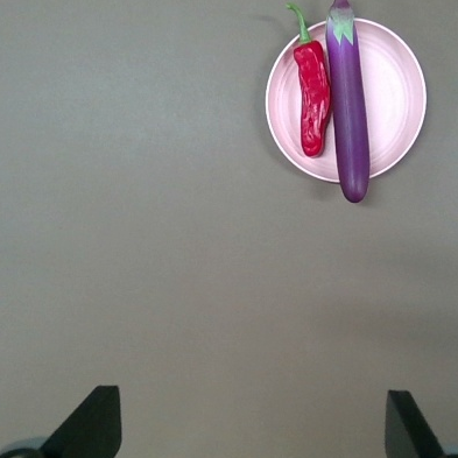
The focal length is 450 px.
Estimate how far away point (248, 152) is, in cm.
59.7
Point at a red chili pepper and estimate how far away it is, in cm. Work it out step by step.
Pixel: (308, 54)
Endpoints: (306, 25), (319, 153)
Span in pixels = sqrt((319 - 306)^2 + (153 - 25)^2) = 129 px
Real span ≈ 15.1 cm
Depth = focal length * real span / span in pixels = 450 * 15.1 / 129 = 52.7 cm
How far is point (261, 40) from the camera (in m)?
0.575
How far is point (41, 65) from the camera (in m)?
0.587
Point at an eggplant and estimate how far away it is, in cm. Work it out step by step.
Pixel: (346, 85)
Endpoints: (331, 94), (363, 91)
Span in pixels = sqrt((363 - 331)^2 + (94 - 91)^2) = 32 px
Real span ≈ 3.7 cm
Depth = focal length * real span / span in pixels = 450 * 3.7 / 32 = 52.0 cm
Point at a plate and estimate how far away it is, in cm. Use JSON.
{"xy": [390, 70], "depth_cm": 56.6}
